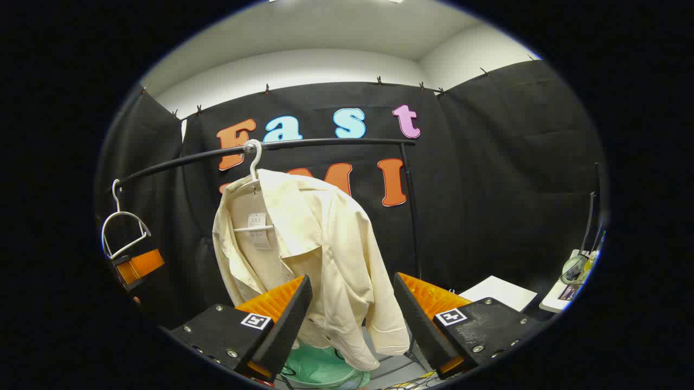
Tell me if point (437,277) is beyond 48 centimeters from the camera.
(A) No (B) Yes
B
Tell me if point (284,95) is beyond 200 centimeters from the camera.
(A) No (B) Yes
A
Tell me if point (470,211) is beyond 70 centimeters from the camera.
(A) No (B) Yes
B
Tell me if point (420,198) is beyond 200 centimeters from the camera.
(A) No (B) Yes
A
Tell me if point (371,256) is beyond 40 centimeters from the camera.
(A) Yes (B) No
B
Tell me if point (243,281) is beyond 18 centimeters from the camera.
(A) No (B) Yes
B
